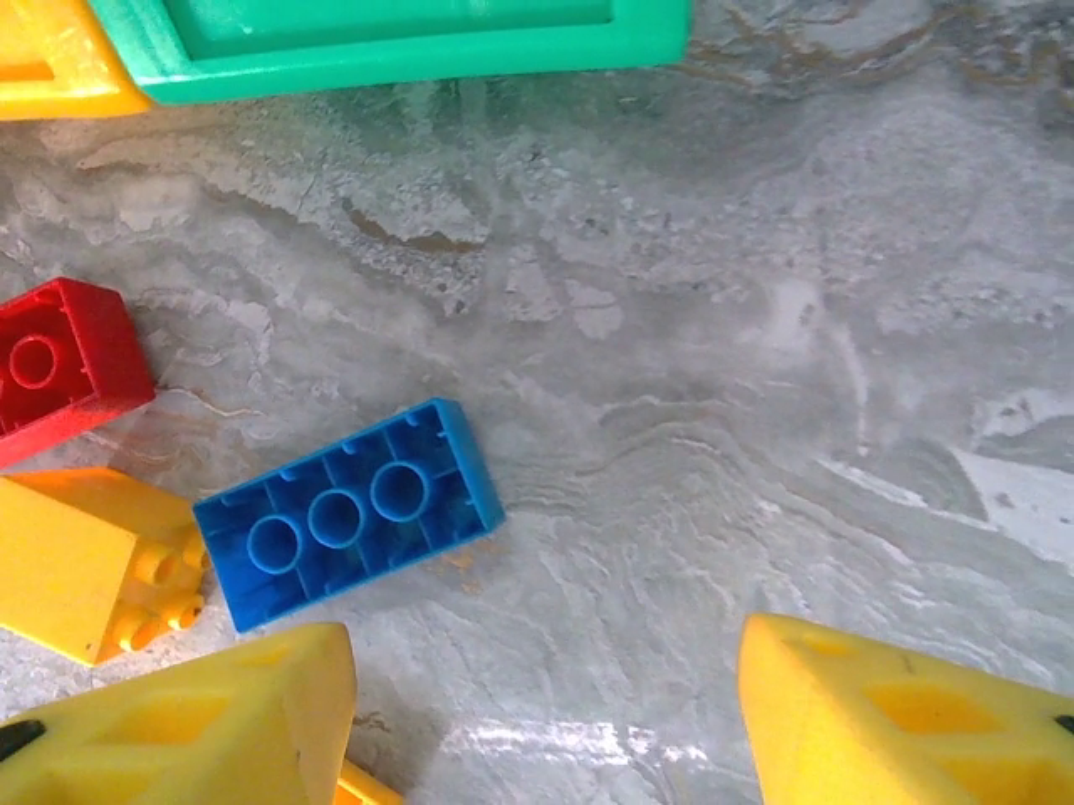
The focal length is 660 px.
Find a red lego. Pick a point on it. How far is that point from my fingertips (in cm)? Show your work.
Where the fingertips would meet: pixel (546, 651), depth ≈ 9.3 cm
Red lego: pixel (59, 363), depth ≈ 15.6 cm
Forward = object depth - fingertip depth = 15.6 - 9.3 = 6.3 cm
Right of the fingertips ≈ -11.7 cm
Down from the fingertips ≈ -4.5 cm
Total distance = √(forward² + right² + down²) = √(6.3² + (-11.7)² + (-4.5)²) = 14.0 cm
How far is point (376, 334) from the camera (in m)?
0.170
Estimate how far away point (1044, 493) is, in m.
0.147
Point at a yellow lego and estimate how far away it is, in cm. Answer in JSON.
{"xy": [84, 560], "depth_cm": 14.4}
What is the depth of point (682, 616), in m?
0.157
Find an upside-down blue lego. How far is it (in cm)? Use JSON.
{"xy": [344, 512], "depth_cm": 15.3}
